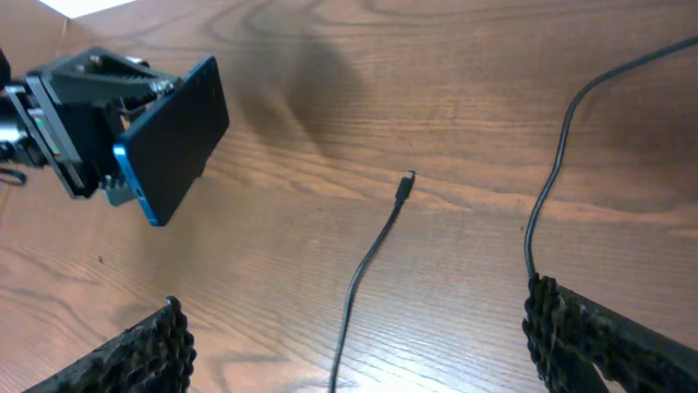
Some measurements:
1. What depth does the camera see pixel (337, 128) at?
0.409 m
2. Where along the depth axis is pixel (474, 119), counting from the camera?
0.339 m
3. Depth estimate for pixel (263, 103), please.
0.472 m
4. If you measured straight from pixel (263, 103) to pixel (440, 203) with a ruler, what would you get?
0.275 m
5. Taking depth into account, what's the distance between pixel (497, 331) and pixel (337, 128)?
0.261 m
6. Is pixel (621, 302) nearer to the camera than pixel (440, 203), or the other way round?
pixel (621, 302)
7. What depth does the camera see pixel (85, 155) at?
0.272 m
